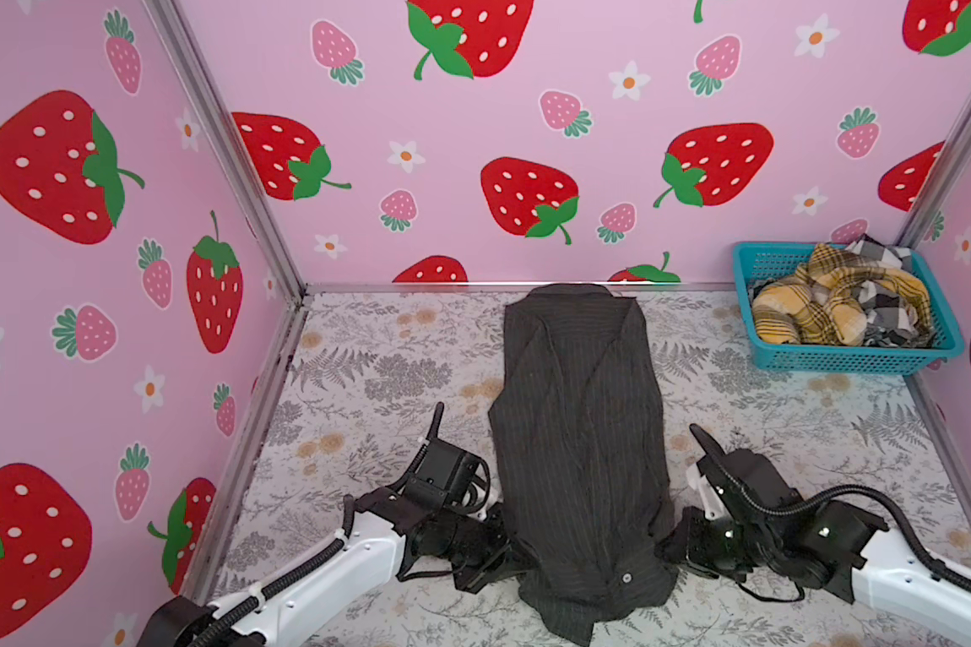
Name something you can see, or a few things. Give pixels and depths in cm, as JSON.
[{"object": "teal plastic basket", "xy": [945, 344], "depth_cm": 104.2}, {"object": "yellow plaid shirt", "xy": [865, 290], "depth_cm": 107.3}]
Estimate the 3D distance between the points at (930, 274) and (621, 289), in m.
0.558
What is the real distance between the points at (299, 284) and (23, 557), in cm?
69.6
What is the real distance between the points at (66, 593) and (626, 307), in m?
0.909
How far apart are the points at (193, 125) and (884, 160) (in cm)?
112.2
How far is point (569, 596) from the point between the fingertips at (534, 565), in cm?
7.6
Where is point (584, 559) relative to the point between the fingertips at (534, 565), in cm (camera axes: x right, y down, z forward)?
6.9, 1.1, 5.5
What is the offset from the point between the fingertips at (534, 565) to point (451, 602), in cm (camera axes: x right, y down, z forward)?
-11.8, 6.6, 4.0
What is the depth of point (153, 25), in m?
0.841
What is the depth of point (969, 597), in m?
0.492
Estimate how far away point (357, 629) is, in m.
0.832
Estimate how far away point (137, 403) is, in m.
0.818
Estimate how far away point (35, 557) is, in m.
0.649
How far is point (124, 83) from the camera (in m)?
0.790
